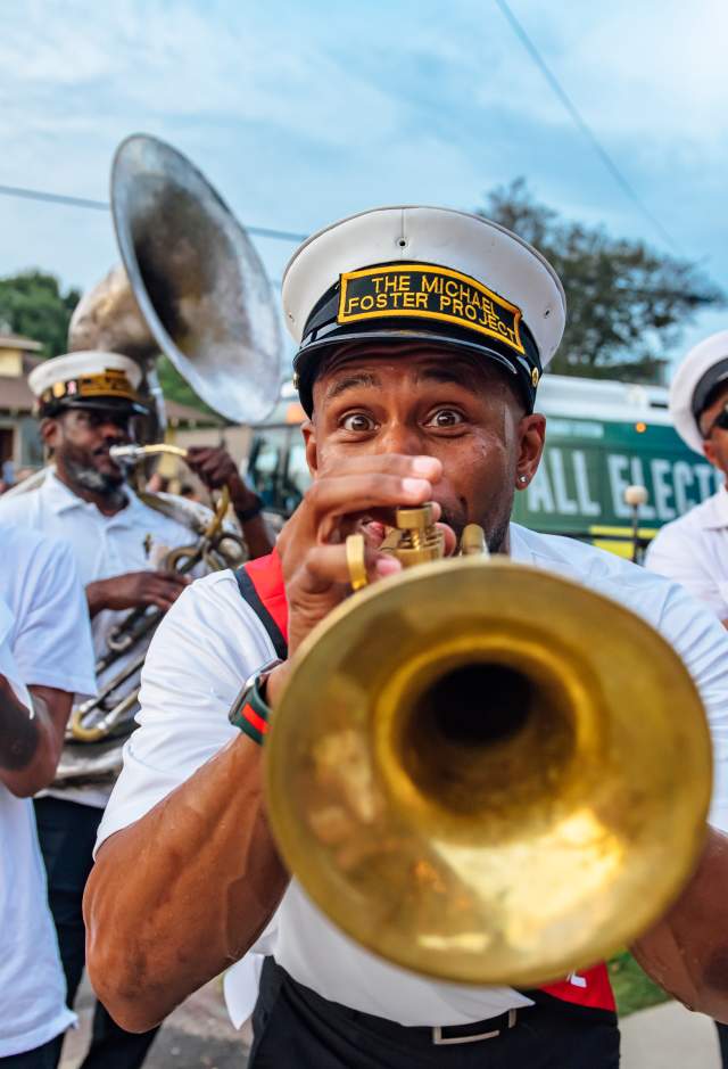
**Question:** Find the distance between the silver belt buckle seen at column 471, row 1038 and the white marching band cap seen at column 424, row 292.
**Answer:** 23.4in

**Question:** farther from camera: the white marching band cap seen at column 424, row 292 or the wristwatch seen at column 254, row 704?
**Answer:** the white marching band cap

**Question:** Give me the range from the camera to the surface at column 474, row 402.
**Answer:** 46.2in

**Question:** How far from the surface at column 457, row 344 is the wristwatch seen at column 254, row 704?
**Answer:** 13.7in

